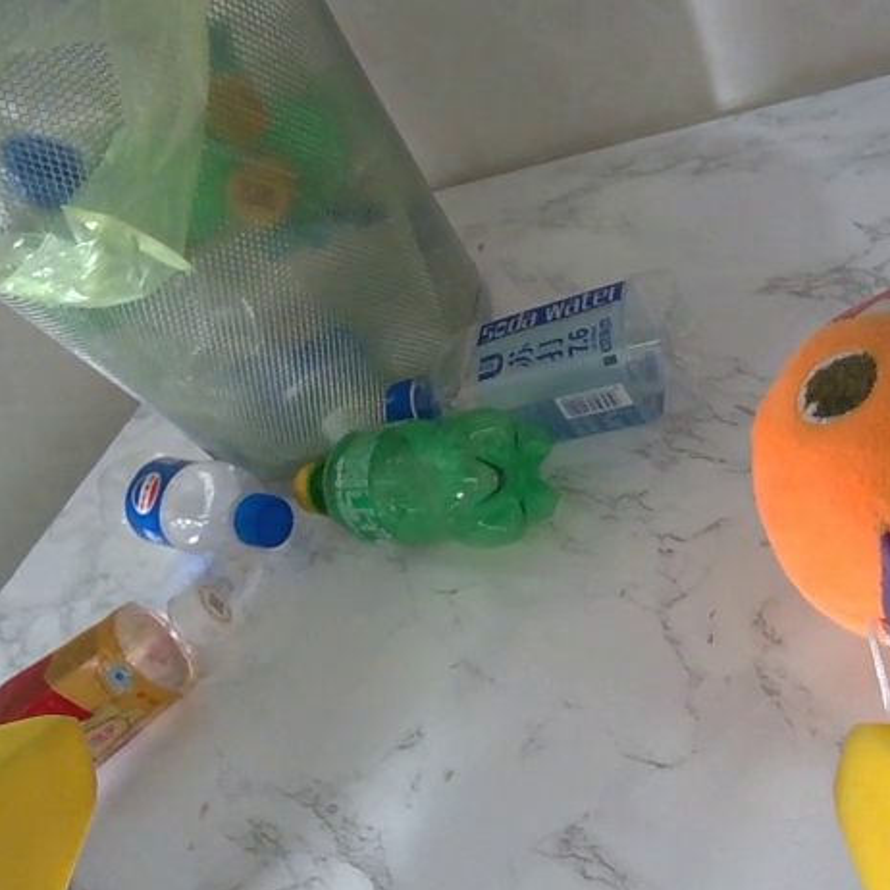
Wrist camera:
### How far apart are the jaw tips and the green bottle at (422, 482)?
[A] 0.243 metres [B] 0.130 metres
[A]

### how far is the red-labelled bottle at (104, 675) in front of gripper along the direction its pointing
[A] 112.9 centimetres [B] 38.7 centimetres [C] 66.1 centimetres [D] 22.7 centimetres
[D]

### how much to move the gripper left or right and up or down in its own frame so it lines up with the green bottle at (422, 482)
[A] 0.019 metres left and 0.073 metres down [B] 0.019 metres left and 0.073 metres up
[A]

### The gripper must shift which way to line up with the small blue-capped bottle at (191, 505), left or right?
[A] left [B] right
[A]

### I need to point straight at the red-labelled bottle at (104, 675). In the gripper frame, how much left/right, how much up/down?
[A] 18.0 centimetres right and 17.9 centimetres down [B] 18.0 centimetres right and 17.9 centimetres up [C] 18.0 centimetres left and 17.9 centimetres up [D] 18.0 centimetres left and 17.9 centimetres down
[D]

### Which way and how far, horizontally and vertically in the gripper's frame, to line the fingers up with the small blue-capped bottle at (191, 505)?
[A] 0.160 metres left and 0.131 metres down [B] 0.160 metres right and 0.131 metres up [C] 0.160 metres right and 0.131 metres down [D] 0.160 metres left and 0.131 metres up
[A]

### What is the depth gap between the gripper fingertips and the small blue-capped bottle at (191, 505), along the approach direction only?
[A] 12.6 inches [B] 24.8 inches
[A]

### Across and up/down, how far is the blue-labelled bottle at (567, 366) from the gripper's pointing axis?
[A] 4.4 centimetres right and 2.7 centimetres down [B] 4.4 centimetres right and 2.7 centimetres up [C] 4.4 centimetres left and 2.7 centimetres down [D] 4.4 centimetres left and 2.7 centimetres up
[A]

